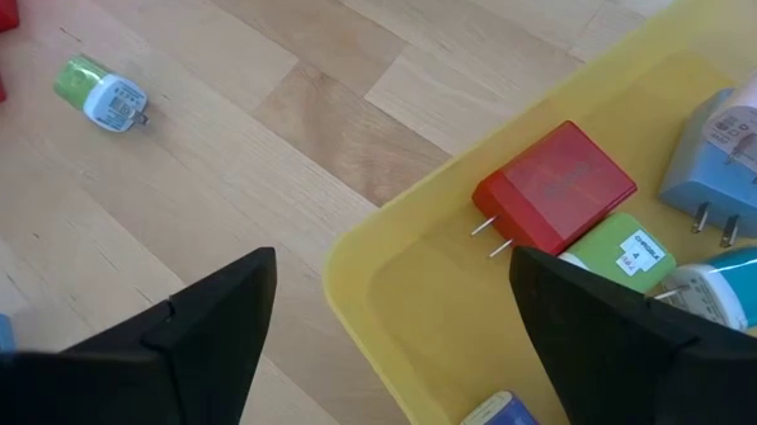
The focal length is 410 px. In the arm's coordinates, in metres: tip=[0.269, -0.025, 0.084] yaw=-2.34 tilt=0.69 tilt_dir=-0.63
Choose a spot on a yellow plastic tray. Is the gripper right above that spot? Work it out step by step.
Yellow plastic tray: pixel (417, 289)
Where the gripper would land: (405, 297)
Error right in the image ≈ 0.005 m
Error up in the image ≈ 0.003 m
Image right, in the arm's axes = (cos(yaw), sin(yaw)) = (cos(-2.34), sin(-2.34)) = (-0.696, -0.718)
Image up, in the arm's axes = (-sin(yaw), cos(yaw)) = (0.718, -0.696)
Move = error right × image right + error up × image up = 0.005 × (-0.696, -0.718) + 0.003 × (0.718, -0.696) = (-0.001, -0.006) m
New position = tip + move = (0.269, -0.025) + (-0.001, -0.006) = (0.268, -0.031) m
Distance to move = √((-0.001)² + (-0.006)²) = 0.006 m
Lined up (within 0.02 m)? 0.006 < 0.02, so yes
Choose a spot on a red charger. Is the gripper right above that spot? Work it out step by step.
Red charger: pixel (546, 197)
Where the gripper would land: (405, 297)
Error right in the image ≈ 0.064 m
Error up in the image ≈ 0.041 m
Image right, in the arm's axes = (cos(yaw), sin(yaw)) = (cos(-2.34), sin(-2.34)) = (-0.696, -0.718)
Image up, in the arm's axes = (-sin(yaw), cos(yaw)) = (0.718, -0.696)
Move = error right × image right + error up × image up = 0.064 × (-0.696, -0.718) + 0.041 × (0.718, -0.696) = (-0.015, -0.074) m
New position = tip + move = (0.269, -0.025) + (-0.015, -0.074) = (0.254, -0.099) m
Distance to move = √((-0.015)² + (-0.074)²) = 0.076 m
Lined up (within 0.02 m)? 0.076 ≥ 0.02, so no
